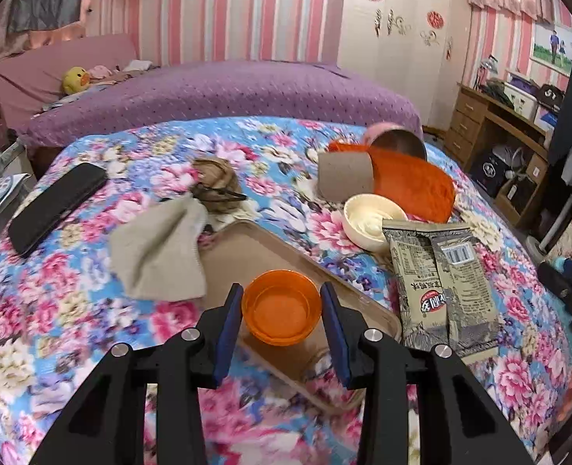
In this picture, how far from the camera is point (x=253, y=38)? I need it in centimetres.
Around 200.1 cm.
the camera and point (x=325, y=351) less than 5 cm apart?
Nope
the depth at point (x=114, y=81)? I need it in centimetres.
Around 118.7 cm.
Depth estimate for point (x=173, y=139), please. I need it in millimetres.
The camera is 301 mm from point (x=173, y=139).
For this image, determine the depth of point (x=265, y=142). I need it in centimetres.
Estimated at 30.5 cm.
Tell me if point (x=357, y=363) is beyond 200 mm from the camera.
Nope
